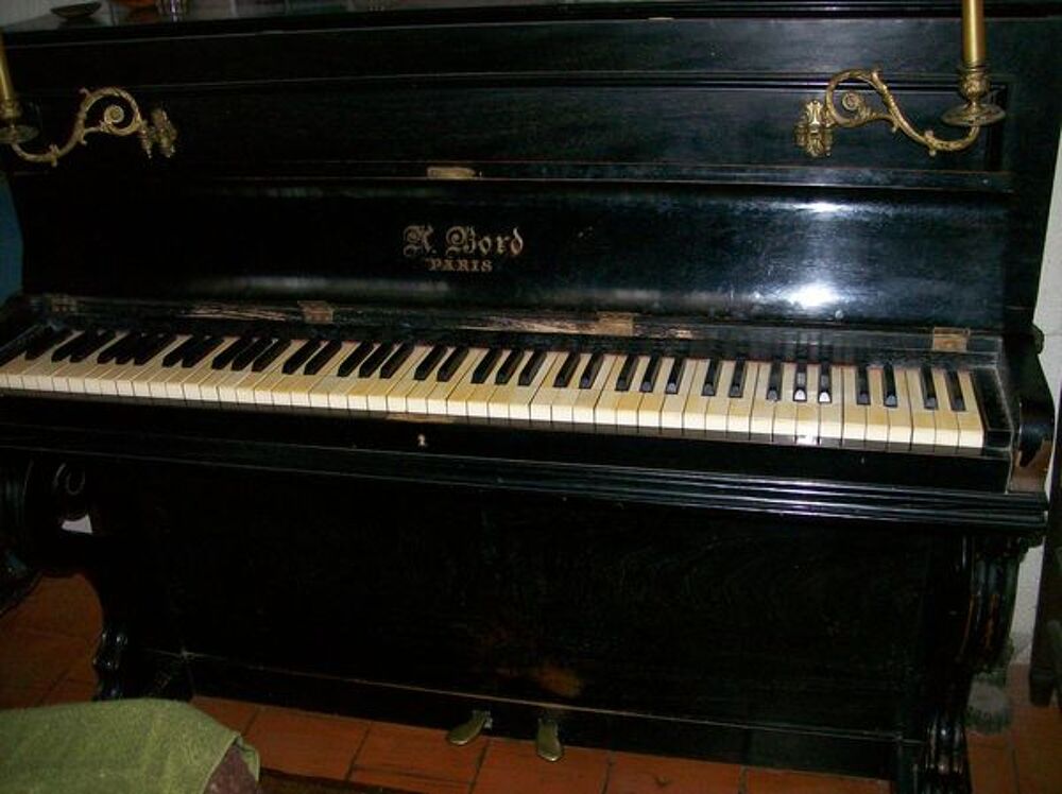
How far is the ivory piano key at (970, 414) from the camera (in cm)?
115.3
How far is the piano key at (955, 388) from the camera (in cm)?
117.2
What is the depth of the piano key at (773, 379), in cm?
120.6
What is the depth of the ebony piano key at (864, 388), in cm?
118.6
